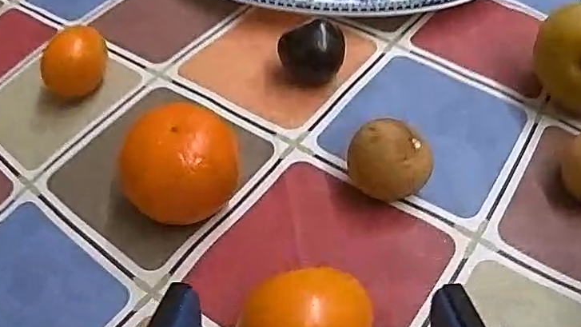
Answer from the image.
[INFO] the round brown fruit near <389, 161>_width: 2.8 centimeters
